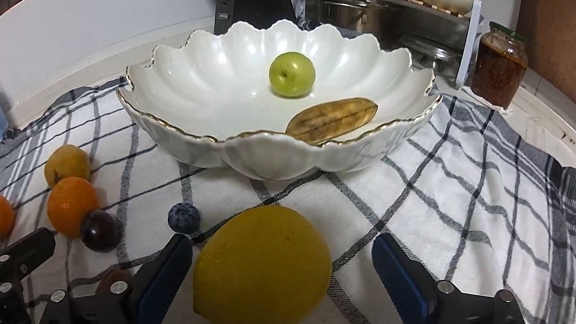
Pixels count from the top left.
> Considering only the green apple and the large yellow citrus fruit at pixel x=263, y=271, is the large yellow citrus fruit at pixel x=263, y=271 in the background or the foreground?
the foreground
> Once the picture is rotated 180 degrees, which would have the smaller top-origin y pixel value, the large yellow citrus fruit at pixel x=263, y=271 or the green apple?
the large yellow citrus fruit
> Moving straight at a fixed speed, which of the green apple or the large yellow citrus fruit at pixel x=263, y=271 would take the camera fewer seconds to touch?
the large yellow citrus fruit
